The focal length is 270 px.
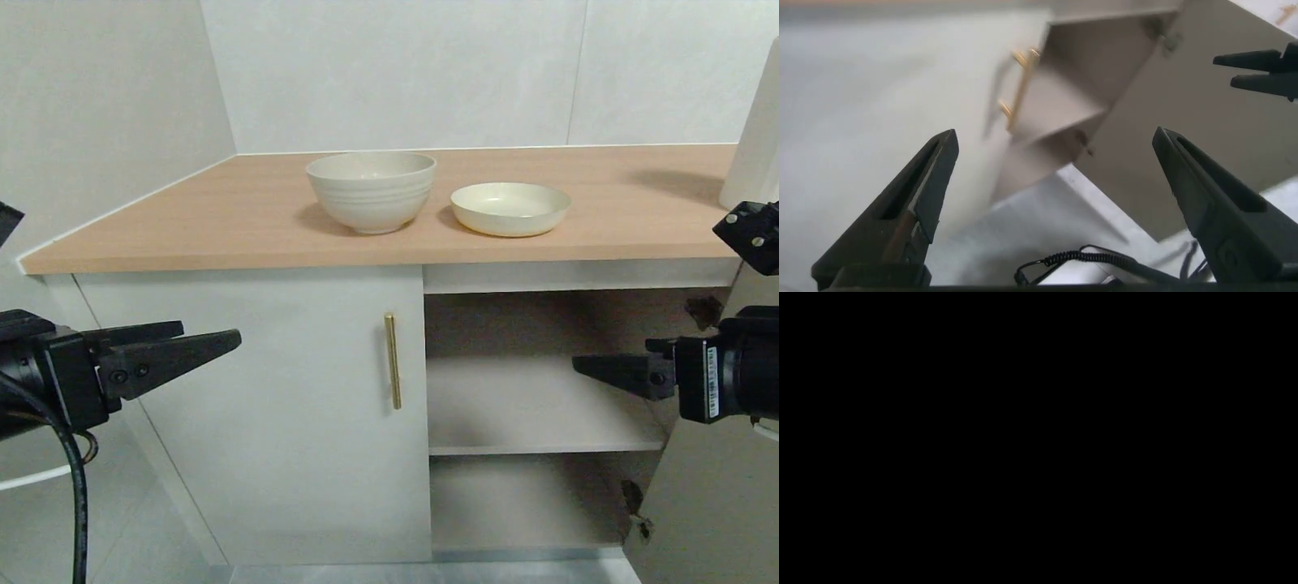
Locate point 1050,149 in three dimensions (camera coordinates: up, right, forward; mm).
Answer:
(3, 47, 953)

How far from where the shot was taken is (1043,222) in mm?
918

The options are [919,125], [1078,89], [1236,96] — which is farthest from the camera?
[1078,89]

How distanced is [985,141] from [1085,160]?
54.7 centimetres

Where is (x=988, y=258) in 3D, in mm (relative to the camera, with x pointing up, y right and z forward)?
(-331, -148, 803)

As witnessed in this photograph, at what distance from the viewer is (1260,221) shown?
0.252ft

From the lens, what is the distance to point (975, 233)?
82.3cm

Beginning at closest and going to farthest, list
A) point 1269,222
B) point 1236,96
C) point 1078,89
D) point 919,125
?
point 1269,222 → point 919,125 → point 1236,96 → point 1078,89

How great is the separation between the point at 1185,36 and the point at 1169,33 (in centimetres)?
3.3

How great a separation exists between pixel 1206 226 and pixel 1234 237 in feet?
0.04

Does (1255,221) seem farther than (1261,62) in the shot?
No

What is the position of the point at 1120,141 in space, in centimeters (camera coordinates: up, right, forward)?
(2.6, 24.3, 77.5)

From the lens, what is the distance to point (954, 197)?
53.1 centimetres

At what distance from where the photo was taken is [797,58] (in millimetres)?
156

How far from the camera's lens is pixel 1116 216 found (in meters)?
1.04

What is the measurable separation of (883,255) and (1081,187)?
3.283 ft

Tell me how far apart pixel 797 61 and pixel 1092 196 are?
98.1cm

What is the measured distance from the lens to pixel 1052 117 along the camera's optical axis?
0.65 meters

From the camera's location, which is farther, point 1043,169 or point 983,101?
point 1043,169

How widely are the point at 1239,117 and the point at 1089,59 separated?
396 mm

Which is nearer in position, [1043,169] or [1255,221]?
[1255,221]

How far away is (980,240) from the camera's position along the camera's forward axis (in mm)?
819

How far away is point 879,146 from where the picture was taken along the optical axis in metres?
0.27
